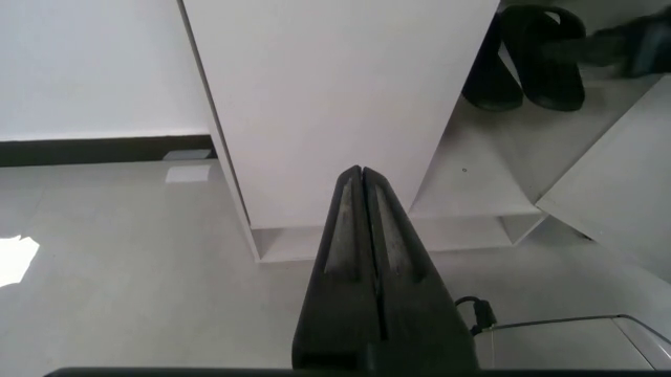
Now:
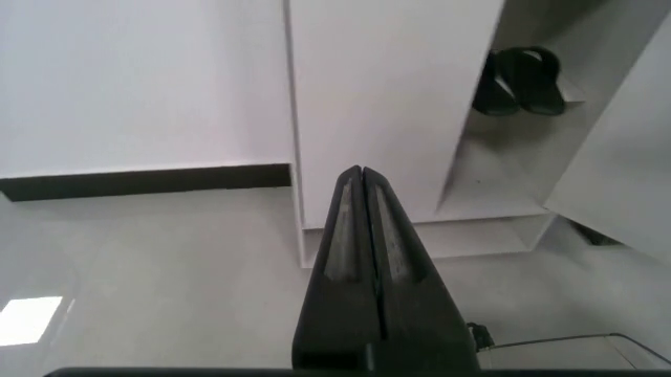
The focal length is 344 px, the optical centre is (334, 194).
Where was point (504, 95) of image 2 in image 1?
[507, 79]
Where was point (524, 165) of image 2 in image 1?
[521, 154]
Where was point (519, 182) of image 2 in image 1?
[512, 174]
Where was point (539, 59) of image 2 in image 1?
[558, 22]
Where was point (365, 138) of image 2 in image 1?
[321, 132]
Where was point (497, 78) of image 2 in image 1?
[501, 51]
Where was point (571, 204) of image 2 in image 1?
[569, 209]
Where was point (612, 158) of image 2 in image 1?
[628, 164]
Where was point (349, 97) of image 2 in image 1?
[296, 83]
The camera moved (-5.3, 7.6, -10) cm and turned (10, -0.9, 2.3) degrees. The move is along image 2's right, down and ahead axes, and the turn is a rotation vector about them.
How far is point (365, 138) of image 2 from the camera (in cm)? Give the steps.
In image 1: (321, 132)
Lens distortion: small
Corrected for the turn = (321, 132) rotated by (-10, 0.9, -2.3) degrees = (325, 193)
Disparity in y = 193 − 138 = 55 px
Pixels from centre = 193 − 194 = -1 px
Depth = (focal length × move down − pixels from centre × move ahead) / disparity = (344 × 7.6 − (-1) × (-10)) / 55 = (2614.4 − 10) / 55 = 2604.4 / 55 = 47.4 cm
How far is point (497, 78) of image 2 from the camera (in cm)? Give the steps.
In image 1: (501, 51)
Lens distortion: small
Corrected for the turn = (501, 51) rotated by (-10, 0.9, -2.3) degrees = (494, 110)
Disparity in y = 110 − 78 = 32 px
Pixels from centre = 110 − 194 = -84 px
Depth = (focal length × move down − pixels from centre × move ahead) / disparity = (344 × 7.6 − (-84) × (-10)) / 32 = (2614.4 − 840) / 32 = 1774.4 / 32 = 55.5 cm
